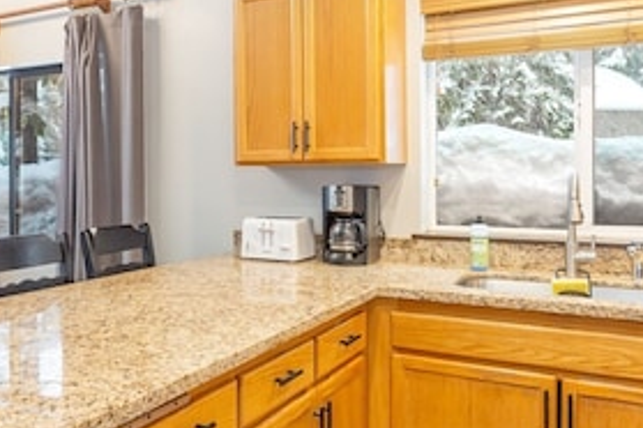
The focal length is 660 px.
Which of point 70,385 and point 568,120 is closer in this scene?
point 70,385

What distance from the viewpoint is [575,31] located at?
274 cm

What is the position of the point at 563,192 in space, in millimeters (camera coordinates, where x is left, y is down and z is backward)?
(-916, -97, -2884)

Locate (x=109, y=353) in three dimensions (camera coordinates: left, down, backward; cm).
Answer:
(46, 30, -139)

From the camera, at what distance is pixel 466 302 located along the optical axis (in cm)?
229

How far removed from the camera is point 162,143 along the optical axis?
11.3ft

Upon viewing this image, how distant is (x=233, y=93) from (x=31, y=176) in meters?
1.80

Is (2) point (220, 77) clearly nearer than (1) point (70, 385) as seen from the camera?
No

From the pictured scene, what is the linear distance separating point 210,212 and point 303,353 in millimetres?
1599

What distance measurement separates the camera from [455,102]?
9.88 feet

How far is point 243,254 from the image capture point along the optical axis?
295 cm

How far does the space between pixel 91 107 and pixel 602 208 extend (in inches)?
95.0

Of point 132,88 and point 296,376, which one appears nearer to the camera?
point 296,376

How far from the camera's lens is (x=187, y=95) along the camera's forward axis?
11.1ft

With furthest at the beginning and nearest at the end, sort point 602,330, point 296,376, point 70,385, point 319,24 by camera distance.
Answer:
point 319,24 → point 602,330 → point 296,376 → point 70,385

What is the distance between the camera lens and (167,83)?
341 centimetres

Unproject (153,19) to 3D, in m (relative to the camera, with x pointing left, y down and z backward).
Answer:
(0.91, -1.05, -3.41)

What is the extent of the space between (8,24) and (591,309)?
140 inches

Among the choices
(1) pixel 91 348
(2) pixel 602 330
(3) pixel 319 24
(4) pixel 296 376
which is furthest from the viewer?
(3) pixel 319 24

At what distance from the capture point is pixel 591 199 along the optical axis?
2.85 meters

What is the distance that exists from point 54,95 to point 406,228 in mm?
2321

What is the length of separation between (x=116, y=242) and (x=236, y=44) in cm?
102

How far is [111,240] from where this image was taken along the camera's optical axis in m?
2.66
